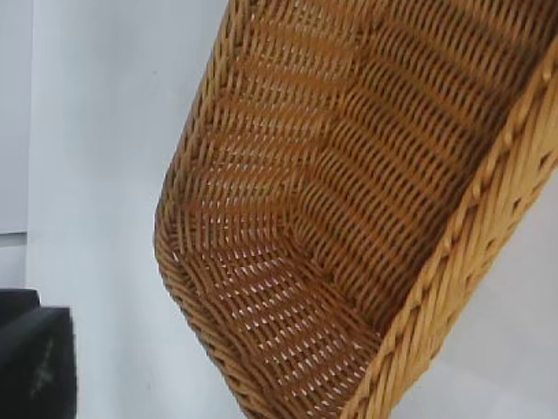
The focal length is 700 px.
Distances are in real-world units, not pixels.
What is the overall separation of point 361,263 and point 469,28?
139 mm

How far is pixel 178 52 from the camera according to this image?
21.55 inches

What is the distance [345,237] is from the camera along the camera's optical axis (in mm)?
399

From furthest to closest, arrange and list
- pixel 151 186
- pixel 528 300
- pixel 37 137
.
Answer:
pixel 37 137
pixel 151 186
pixel 528 300

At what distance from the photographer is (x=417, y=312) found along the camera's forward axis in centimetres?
27.0

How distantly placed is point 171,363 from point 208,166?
0.24 m

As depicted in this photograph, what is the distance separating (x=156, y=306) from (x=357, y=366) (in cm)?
25.7

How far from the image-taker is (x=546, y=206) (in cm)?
30.9

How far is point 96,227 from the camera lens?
26.33 inches

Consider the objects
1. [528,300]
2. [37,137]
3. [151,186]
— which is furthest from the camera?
[37,137]

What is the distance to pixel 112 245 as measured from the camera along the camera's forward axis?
64.2 centimetres

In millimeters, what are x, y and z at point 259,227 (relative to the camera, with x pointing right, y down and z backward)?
(-12, 11, -425)

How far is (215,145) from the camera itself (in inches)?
14.83

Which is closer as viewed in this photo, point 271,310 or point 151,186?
point 271,310

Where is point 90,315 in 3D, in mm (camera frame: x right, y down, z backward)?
(-174, 98, -678)

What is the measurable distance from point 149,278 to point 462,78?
344 mm

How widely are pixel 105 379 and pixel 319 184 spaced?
34.3 cm

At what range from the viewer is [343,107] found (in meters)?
0.40

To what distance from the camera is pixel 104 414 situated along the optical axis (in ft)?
2.15

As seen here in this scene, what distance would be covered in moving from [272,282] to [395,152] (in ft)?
0.34

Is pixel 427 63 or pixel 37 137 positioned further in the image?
pixel 37 137

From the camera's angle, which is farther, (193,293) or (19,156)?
(19,156)

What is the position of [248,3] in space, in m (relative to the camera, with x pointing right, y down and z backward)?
(-0.015, -0.103, -0.349)
